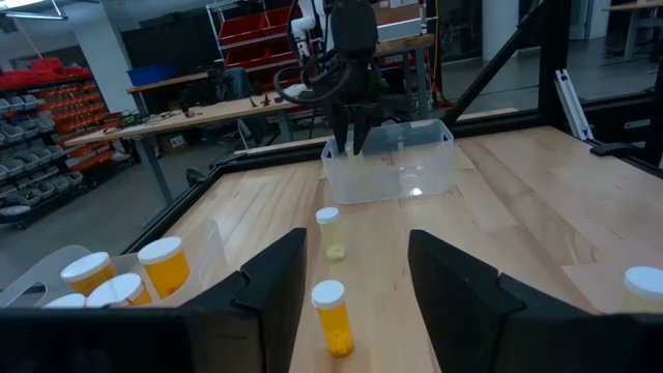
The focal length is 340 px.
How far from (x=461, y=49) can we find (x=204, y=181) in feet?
16.50

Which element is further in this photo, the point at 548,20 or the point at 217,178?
the point at 217,178

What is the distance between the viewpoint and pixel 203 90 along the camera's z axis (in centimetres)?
319.9

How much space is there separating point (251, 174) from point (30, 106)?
4.35 metres

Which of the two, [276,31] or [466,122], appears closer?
[466,122]

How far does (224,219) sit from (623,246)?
20.93 inches

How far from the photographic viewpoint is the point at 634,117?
67.3 centimetres

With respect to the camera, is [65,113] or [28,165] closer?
[28,165]

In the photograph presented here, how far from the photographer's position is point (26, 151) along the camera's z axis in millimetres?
3589

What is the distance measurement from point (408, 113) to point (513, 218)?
0.658 ft

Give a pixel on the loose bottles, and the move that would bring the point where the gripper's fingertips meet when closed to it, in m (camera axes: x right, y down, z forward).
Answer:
(334, 315), offset (-0.010, 0.080, 0.154)

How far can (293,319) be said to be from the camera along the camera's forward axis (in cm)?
8.7

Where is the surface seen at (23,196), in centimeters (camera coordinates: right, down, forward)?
(-324.0, 7.1, 345.9)

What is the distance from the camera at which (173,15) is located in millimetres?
4219

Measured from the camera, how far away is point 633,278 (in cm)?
22.1

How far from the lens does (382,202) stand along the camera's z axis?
51.8 centimetres

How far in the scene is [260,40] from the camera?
3408 mm

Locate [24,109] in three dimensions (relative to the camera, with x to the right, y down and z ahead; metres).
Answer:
(-3.351, -0.868, 3.591)
